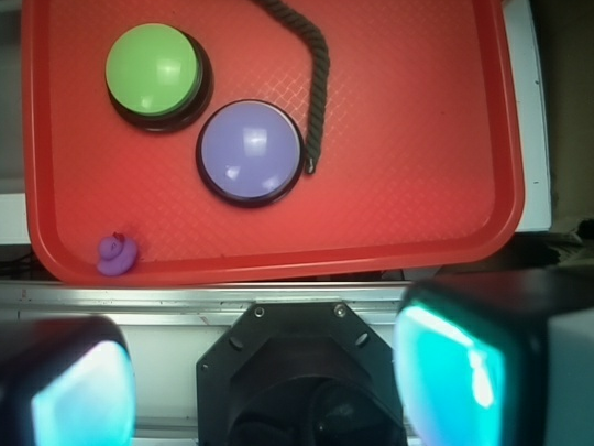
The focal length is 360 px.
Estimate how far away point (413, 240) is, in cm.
31.2
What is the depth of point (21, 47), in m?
0.316
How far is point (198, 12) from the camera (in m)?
0.319
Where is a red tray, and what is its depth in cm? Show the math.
Pixel: (265, 261)
Edge pixels: (23, 113), (515, 105)
Size in pixels = √((515 − 23)² + (113 − 105)²) = 492 px
Physical size ≈ 42.9 cm
Depth = focal length × physical size ÷ size in pixels = 360 × 42.9 ÷ 492 = 31.4 cm
